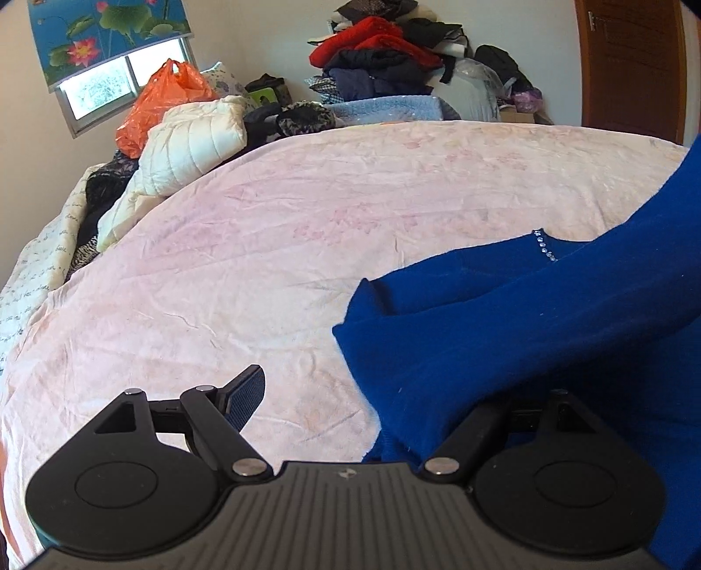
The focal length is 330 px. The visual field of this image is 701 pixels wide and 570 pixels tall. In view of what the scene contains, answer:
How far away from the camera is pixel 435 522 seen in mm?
44

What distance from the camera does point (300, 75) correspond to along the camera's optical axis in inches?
87.18

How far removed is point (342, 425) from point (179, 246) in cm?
36.4

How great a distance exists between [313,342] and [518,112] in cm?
198.1

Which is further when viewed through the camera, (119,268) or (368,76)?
(368,76)

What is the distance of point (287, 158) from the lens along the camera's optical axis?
1.885 feet

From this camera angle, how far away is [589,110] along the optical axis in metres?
1.49

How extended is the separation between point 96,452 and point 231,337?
0.22 m

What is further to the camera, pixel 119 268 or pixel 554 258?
pixel 119 268

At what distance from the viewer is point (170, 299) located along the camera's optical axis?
0.33 m

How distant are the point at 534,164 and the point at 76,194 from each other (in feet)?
3.74

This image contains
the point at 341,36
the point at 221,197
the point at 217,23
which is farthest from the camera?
the point at 217,23

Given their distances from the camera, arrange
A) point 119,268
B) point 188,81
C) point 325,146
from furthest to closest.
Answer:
point 188,81
point 325,146
point 119,268

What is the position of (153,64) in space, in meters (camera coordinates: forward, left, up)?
(1.589, 1.370, 1.608)

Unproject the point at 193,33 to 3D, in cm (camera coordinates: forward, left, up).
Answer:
(174.7, 120.0, 202.1)

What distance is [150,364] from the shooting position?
0.27 meters

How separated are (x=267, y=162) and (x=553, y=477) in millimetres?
631

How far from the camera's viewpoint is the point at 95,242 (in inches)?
26.62

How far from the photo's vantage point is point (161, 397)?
0.777ft

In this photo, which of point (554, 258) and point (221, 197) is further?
point (221, 197)

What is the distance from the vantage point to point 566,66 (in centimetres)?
140.4

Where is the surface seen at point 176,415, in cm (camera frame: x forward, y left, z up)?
(8.8, 5.3, -3.9)

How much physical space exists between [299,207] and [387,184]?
0.12m
